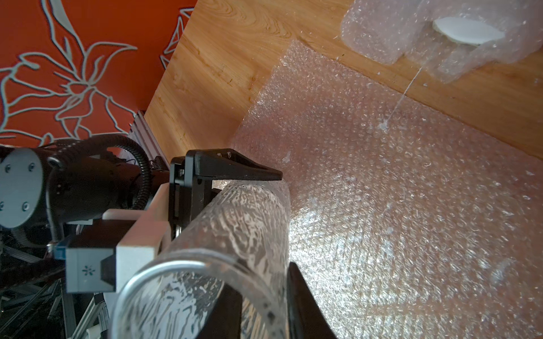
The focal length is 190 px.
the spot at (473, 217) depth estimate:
7.7 in.
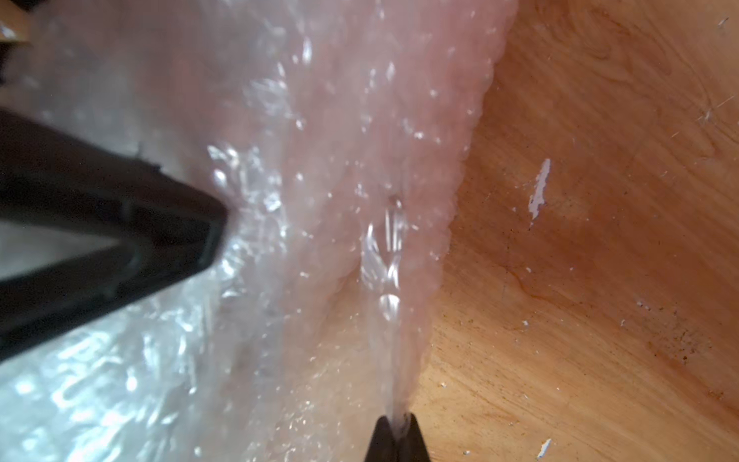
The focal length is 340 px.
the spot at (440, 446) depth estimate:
6.9 in.
